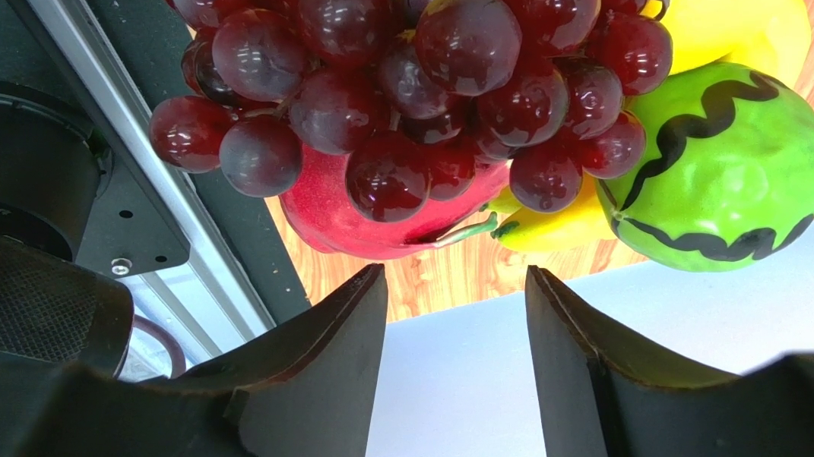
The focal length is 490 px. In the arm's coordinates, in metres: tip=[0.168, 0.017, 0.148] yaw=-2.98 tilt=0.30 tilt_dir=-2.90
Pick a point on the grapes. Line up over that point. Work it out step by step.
Grapes: at (411, 67)
Where the gripper would land: (372, 46)
Gap right in the picture ~ -0.006 m (measured parallel to the ground, though from here the point appears right of the landing spot)
Gap up in the picture ~ 0.066 m (measured parallel to the ground, though from here the point appears below the landing spot)
Picture right, in the arm's axes = (cos(yaw), sin(yaw)) = (cos(-2.98), sin(-2.98)) = (-0.987, -0.161)
Picture up, in the arm's axes = (-sin(yaw), cos(yaw)) = (0.161, -0.987)
Move = gap right * picture right + gap up * picture up = -0.006 * (-0.987, -0.161) + 0.066 * (0.161, -0.987) = (0.017, -0.064) m
New position = tip + move = (0.168, 0.017) + (0.017, -0.064) = (0.185, -0.047) m
Length of the move = sqrt(0.017**2 + (-0.064)**2) = 0.066 m
Lined up to begin with (within 0.02 m)? 0.066 >= 0.02, so no
